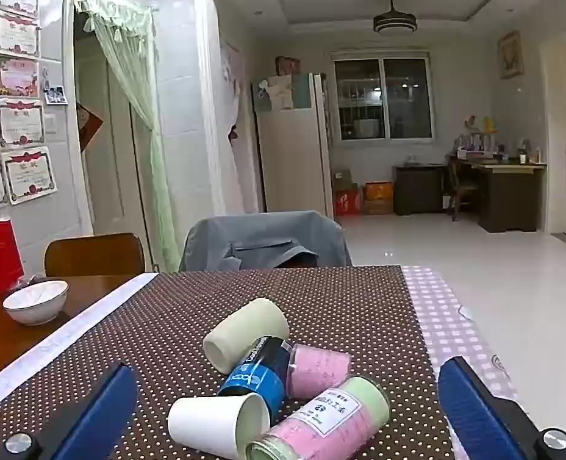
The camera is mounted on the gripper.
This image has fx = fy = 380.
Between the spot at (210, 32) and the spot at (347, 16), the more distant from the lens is the spot at (347, 16).
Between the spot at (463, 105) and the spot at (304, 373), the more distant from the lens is the spot at (463, 105).
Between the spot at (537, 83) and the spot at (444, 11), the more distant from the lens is the spot at (444, 11).
